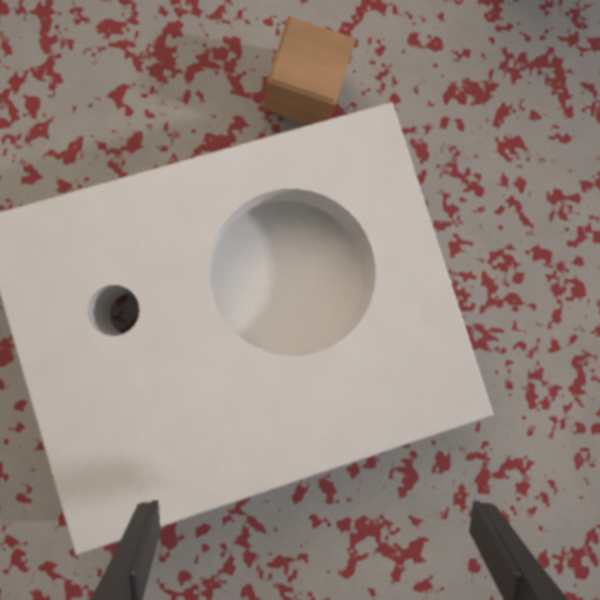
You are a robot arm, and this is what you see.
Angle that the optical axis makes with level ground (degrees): 82
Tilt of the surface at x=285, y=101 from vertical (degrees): 0
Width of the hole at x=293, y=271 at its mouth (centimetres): 4
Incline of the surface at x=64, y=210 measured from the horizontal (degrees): 0
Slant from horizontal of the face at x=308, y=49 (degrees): 0
